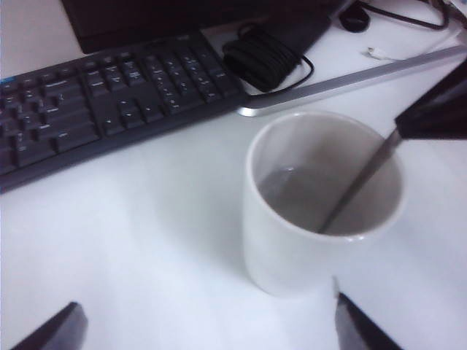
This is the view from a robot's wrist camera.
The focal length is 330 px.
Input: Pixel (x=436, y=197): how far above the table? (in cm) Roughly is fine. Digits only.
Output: 0
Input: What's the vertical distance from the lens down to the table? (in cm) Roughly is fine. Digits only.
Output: 27
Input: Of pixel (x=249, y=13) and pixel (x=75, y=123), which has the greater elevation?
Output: pixel (x=249, y=13)
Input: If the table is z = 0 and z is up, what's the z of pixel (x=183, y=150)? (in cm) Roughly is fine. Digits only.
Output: 0
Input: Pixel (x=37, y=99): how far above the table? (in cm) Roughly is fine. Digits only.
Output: 2
